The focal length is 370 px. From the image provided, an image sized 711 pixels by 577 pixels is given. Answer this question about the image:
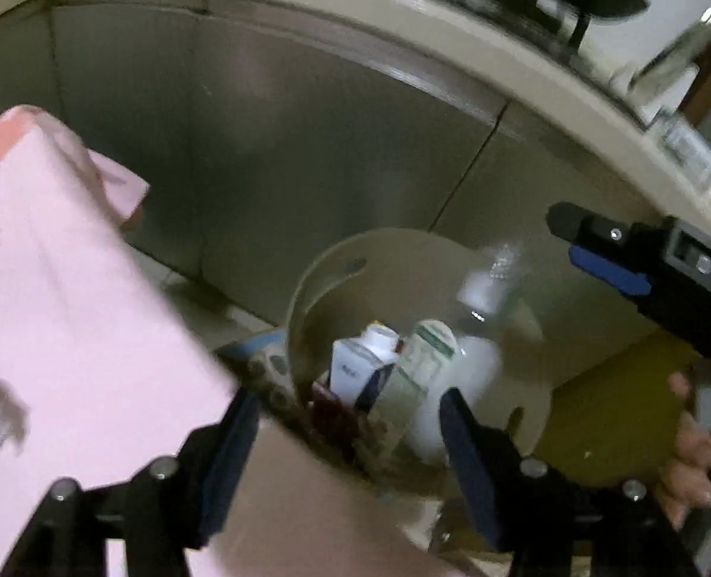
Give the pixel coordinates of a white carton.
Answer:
(363, 362)

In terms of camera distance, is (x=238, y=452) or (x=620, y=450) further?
(x=620, y=450)

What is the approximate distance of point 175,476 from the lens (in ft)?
0.21

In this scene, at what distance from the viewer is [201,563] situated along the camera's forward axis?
0.11 metres

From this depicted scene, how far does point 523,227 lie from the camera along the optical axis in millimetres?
363

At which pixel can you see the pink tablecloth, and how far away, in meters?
(33, 303), 0.133 meters

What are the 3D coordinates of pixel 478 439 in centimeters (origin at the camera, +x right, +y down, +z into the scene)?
(3.2, 3.9, 8.5)

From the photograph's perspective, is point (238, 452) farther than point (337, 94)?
No

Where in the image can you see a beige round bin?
[325, 285]

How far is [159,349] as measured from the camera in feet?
0.48

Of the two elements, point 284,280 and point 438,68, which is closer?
point 438,68

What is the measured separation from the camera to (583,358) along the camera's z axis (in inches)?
19.23

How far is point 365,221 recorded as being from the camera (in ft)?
1.47

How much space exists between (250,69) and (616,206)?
1.354 ft

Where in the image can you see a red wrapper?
[331,416]

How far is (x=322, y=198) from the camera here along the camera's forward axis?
0.45 meters

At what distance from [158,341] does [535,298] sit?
16.34 inches

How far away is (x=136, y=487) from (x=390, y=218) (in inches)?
15.72

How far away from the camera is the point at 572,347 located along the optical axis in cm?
46.7

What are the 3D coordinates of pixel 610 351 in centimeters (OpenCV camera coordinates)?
(39.1, 9.0, 45.6)

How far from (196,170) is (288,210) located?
0.542 feet

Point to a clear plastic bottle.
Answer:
(473, 344)
